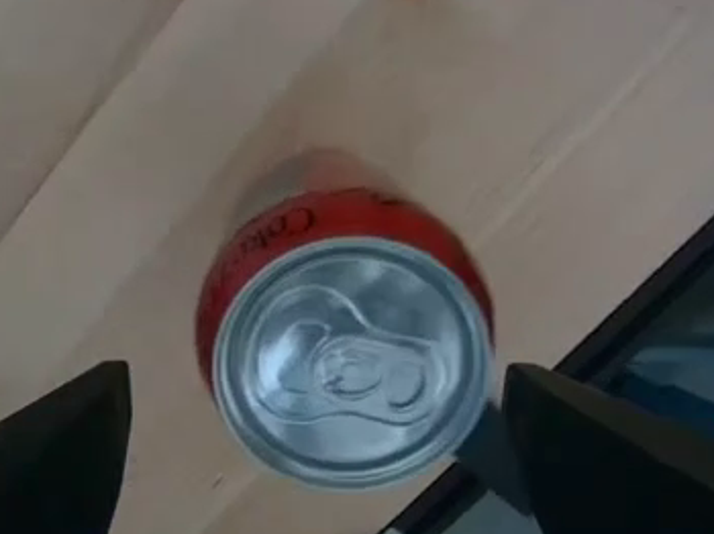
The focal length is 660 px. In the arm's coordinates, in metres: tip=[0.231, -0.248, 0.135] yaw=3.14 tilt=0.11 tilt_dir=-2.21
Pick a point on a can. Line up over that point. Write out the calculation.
Can: pixel (345, 312)
Where the gripper would land: (313, 341)
Offset right in the image: about 0.007 m
Offset up in the image: about 0.006 m
Image right, in the arm's axes = (cos(yaw), sin(yaw)) = (cos(3.14), sin(3.14)) = (-1.000, 0.002)
Image up, in the arm's axes = (-sin(yaw), cos(yaw)) = (-0.002, -1.000)
Move = offset right * image right + offset up * image up = 0.007 * (-1.000, 0.002) + 0.006 * (-0.002, -1.000) = (-0.007, -0.006) m
New position = tip + move = (0.231, -0.248) + (-0.007, -0.006) = (0.224, -0.254) m
Distance to move = sqrt((-0.007)^2 + (-0.006)^2) = 0.009 m
Lined up already (within 0.02 m)? 0.009 < 0.02, so yes
